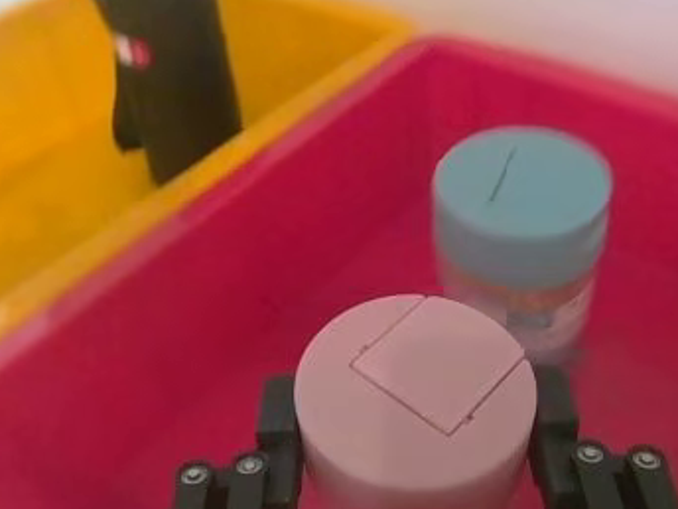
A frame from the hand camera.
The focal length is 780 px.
Operator: Which has the larger depth value, point (4, 285) or point (572, 362)?
A. point (572, 362)
B. point (4, 285)
Robot: B.
Operator: Does point (66, 36) or point (550, 399) sit farther from the camera?
A. point (550, 399)
B. point (66, 36)
Robot: B.
Operator: Work out how far point (213, 218) is from point (572, 362).
A. 6.8 centimetres
B. 41.0 centimetres
C. 12.4 centimetres
D. 22.5 centimetres
Robot: C.
Operator: Find the depth of point (83, 387).
A. 22.6 centimetres
B. 10.8 centimetres
C. 5.2 centimetres
Robot: A.
Operator: Please tell me whether point (6, 419) or point (213, 218) is farther from the camera.
A. point (213, 218)
B. point (6, 419)
Robot: A.
